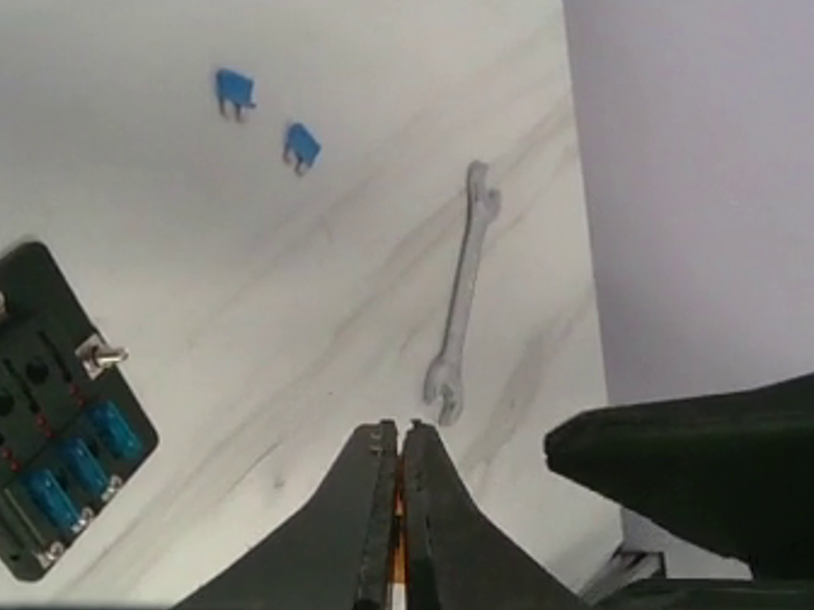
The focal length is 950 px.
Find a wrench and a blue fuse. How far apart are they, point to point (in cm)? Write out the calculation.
Wrench: pixel (444, 376), depth ≈ 51.8 cm
Blue fuse: pixel (117, 436), depth ≈ 29.6 cm
Offset in the image plane ≈ 11.3 cm
Depth offset = 51.8 - 29.6 = 22.2 cm
Distance = √(offset in the image plane² + depth offset²) = √(11.3² + 22.2²) = 24.9 cm
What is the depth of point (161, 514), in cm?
34.3
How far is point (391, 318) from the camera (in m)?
0.487
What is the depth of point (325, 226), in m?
0.447
